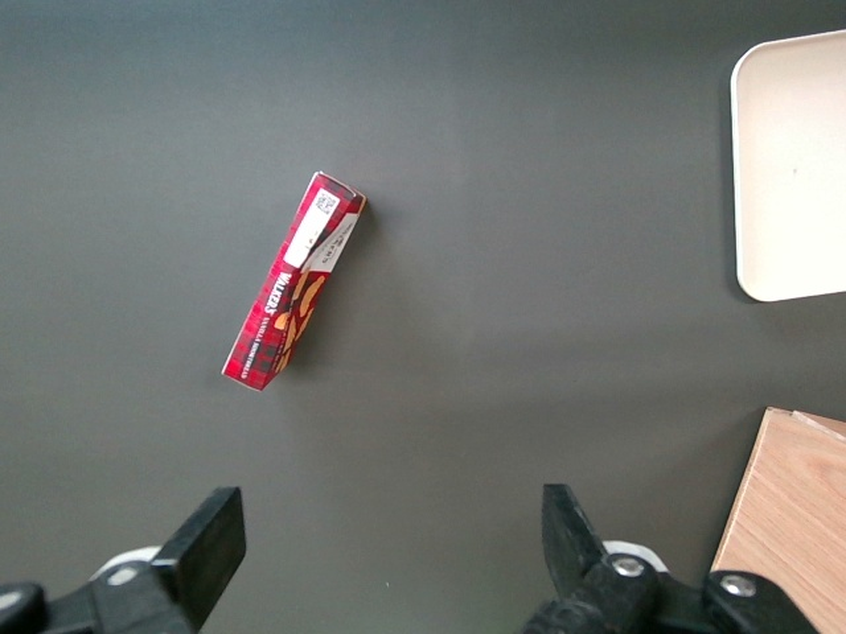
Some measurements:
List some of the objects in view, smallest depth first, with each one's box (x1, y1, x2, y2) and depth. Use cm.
red cookie box: [222, 172, 366, 391]; 43.9 cm
white plastic tray: [731, 30, 846, 301]; 52.2 cm

